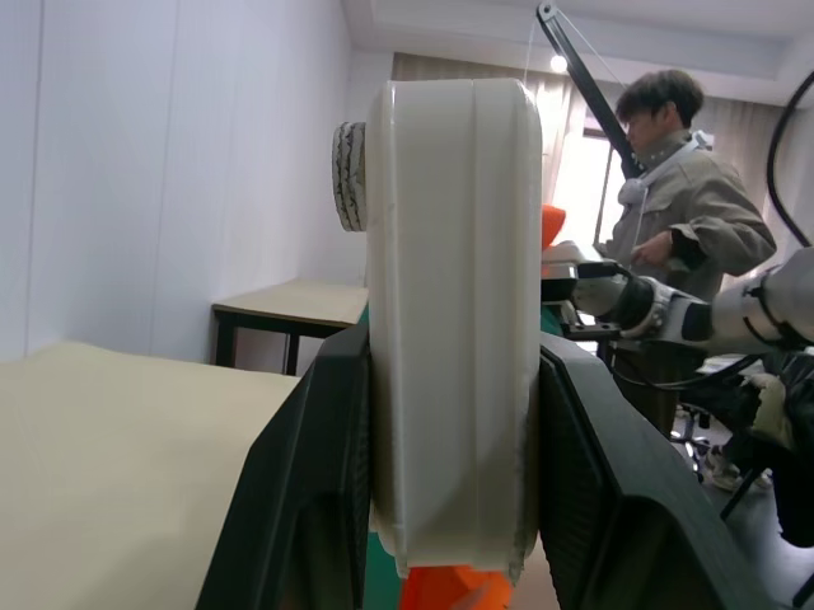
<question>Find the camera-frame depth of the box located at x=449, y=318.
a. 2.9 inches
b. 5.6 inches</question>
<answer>a.</answer>
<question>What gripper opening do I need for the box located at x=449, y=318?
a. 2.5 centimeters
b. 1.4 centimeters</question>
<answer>a.</answer>
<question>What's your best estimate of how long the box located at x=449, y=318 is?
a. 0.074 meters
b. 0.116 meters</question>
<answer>a.</answer>
